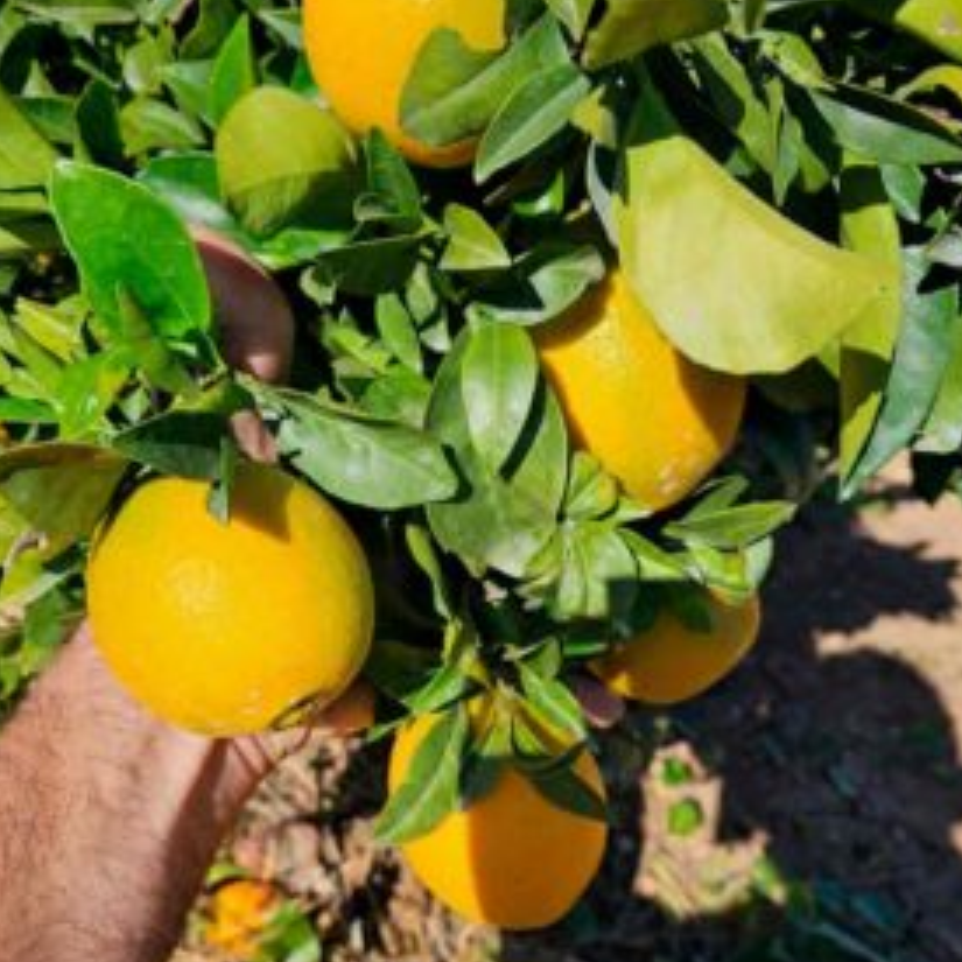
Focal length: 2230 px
**What is the true length of the green leaf at (872, 323), not its size in pixels?
(A) 3.4 in
(B) 14.2 in
(C) 1.7 in
(D) 7.0 in**
A

